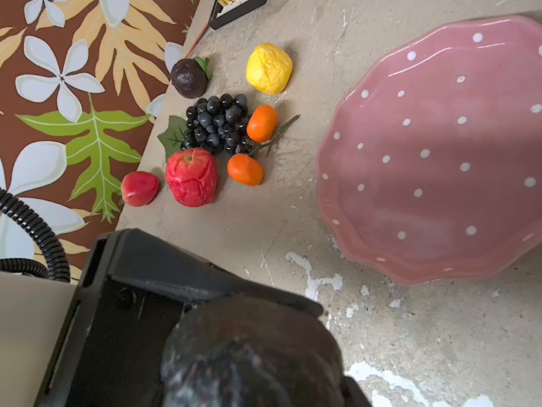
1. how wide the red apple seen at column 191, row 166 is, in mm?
Just about 65 mm.
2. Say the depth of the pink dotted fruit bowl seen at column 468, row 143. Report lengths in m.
It's 0.245 m away.
